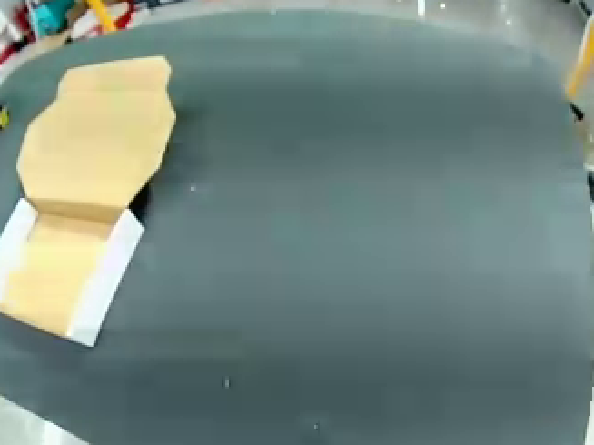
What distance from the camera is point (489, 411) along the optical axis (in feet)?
0.888

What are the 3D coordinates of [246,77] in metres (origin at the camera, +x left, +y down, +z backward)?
(0.070, -0.211, -0.515)

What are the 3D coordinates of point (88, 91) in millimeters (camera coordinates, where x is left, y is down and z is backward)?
(258, -185, -418)

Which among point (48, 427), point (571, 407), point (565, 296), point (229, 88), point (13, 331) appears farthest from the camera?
point (48, 427)

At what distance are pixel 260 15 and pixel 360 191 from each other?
16.89 inches

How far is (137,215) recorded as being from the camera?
41.6 cm

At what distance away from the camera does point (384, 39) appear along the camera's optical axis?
53.7 cm

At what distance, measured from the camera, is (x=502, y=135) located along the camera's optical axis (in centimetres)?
42.1

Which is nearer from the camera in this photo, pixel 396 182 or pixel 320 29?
pixel 396 182

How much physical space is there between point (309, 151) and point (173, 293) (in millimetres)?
212

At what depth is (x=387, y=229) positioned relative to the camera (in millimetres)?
368

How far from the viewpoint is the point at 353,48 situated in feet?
1.730

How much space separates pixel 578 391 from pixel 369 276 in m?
0.239

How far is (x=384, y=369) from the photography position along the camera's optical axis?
30.1 centimetres

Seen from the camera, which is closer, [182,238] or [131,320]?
[131,320]

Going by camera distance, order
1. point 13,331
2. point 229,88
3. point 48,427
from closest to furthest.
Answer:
1. point 13,331
2. point 229,88
3. point 48,427

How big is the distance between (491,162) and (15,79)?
3.329 ft

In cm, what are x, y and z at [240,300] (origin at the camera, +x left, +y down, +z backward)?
(5.3, 7.2, -34.7)

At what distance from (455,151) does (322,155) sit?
0.151 meters

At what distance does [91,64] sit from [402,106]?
0.582 meters

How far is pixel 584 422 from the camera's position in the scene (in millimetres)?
250

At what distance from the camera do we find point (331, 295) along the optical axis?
0.340 m

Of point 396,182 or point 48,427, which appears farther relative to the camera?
point 48,427
